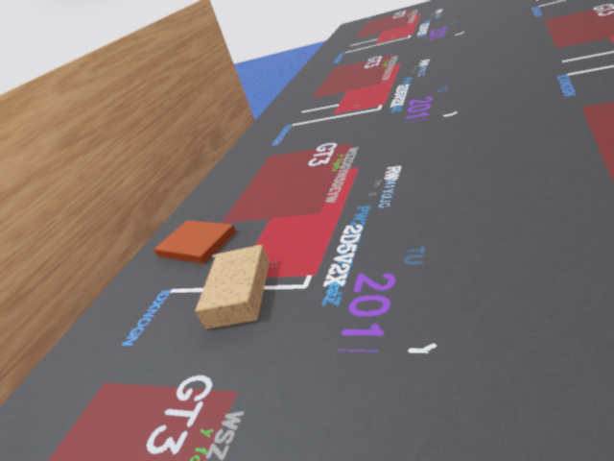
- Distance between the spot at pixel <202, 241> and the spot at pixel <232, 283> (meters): 0.106 m
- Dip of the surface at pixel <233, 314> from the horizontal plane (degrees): 90 deg
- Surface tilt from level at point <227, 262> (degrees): 0 deg
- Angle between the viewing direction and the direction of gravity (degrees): 59 deg
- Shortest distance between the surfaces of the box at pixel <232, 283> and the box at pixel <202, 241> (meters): 0.031 m
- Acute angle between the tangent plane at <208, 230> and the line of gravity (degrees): 90 deg
